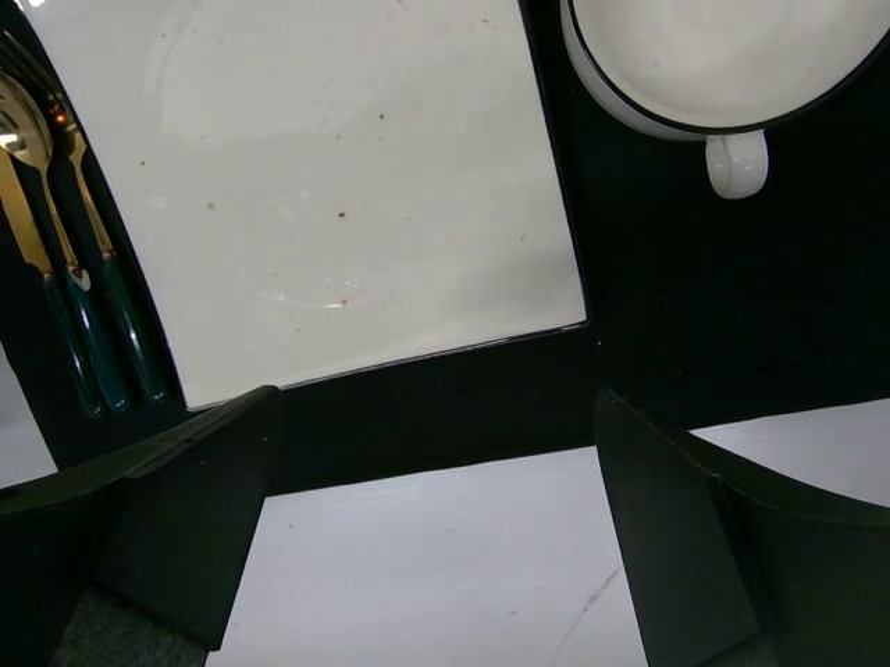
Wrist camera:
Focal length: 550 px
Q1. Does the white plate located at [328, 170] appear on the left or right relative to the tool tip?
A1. left

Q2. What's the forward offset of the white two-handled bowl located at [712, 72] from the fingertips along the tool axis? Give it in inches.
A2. 5.3

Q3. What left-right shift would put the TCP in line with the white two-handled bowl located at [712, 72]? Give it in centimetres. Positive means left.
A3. -10.6

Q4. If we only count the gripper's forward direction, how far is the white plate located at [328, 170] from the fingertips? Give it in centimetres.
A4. 13.7

